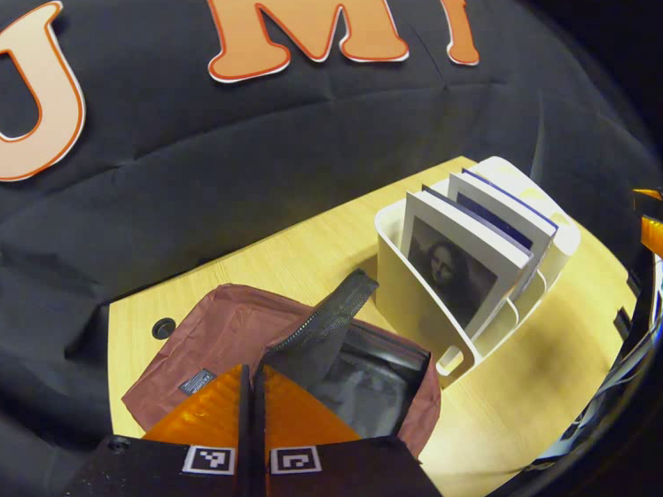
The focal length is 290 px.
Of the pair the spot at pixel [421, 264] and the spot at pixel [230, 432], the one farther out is the spot at pixel [421, 264].
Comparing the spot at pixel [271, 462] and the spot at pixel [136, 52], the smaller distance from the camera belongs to the spot at pixel [271, 462].
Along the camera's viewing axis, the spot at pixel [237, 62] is 0.311 meters out.
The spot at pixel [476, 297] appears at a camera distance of 0.303 meters.
